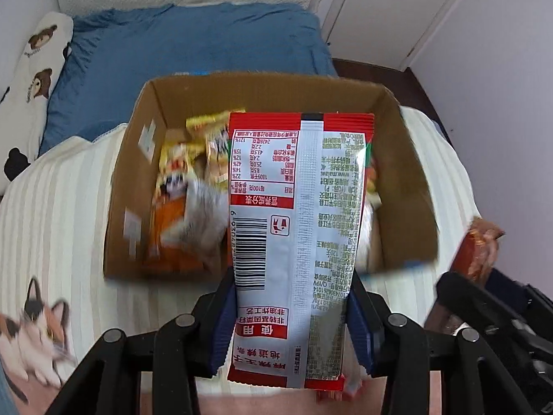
Query: Based on the photo, is the red-and-white packet at (297,168) narrow enough to grip with fingers that open to 1.5 inches?
Result: No
Query: with the red-and-white packet at (297,168) as reference, is the brown packet at (475,259) up or down in the image
Result: down
Query: Using the wrist camera's axes, express the position of the cardboard box at (408,230) relative to the red-and-white packet at (297,168) as left/right, up/down and forward/back distances. (in inches) Use signs: + is left and up and forward.
Result: (-5.7, -1.9, 7.7)
Query: Is it left or right that the brown packet at (475,259) needs to move in order to be horizontally centred in the image?
Result: left
Query: For the brown packet at (475,259) to reach the cardboard box at (408,230), which depth direction relative to the camera is needed: farther or closer?
Result: farther
